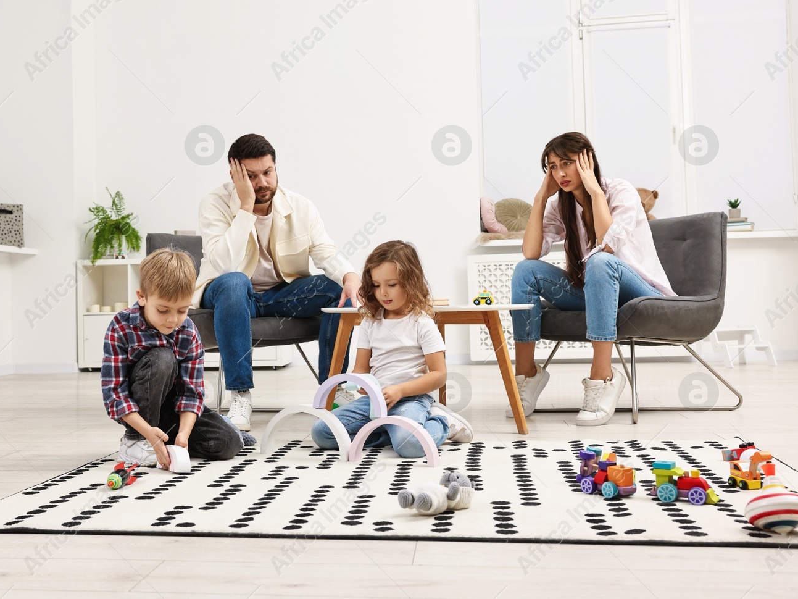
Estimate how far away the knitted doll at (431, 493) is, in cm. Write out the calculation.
Endpoints: (398, 502), (473, 487)
Real span ≈ 12.5 cm
Span in the image = sqrt((473 - 398)^2 + (502 - 487)^2) = 76 px
Focal length ≈ 800 px
Depth = focal length * real span / span in the image = 800 * 12.5 / 76 = 131.6 cm
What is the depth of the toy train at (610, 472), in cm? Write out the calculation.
Endpoints: (577, 474), (634, 474)
Real span ≈ 10.1 cm
Span in the image = 634 - 577 = 57 px
Depth = focal length * real span / span in the image = 800 * 10.1 / 57 = 141.8 cm
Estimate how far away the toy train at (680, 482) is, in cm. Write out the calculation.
Endpoints: (649, 492), (719, 498)
Real span ≈ 11.9 cm
Span in the image = sqrt((719 - 649)^2 + (498 - 492)^2) = 70 px
Depth = focal length * real span / span in the image = 800 * 11.9 / 70 = 136.0 cm
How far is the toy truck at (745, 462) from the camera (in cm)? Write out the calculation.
Endpoints: (722, 458), (772, 458)
Real span ≈ 9.1 cm
Span in the image = 772 - 722 = 50 px
Depth = focal length * real span / span in the image = 800 * 9.1 / 50 = 145.6 cm
